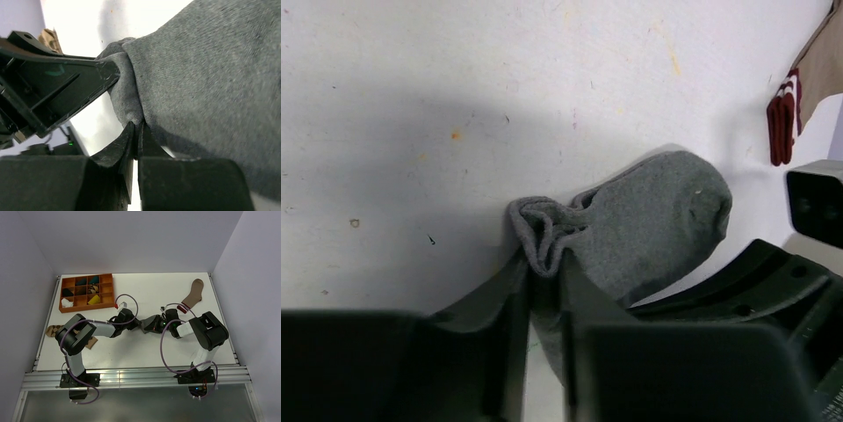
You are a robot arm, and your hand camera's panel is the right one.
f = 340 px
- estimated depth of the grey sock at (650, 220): 20.4 centimetres
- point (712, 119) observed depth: 24.4 centimetres
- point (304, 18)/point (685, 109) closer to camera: point (304, 18)
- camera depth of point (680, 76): 20.6 centimetres
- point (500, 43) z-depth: 12.6 centimetres
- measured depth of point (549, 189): 15.7 centimetres
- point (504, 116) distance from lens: 13.4 centimetres
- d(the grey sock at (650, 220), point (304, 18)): 17.5 centimetres
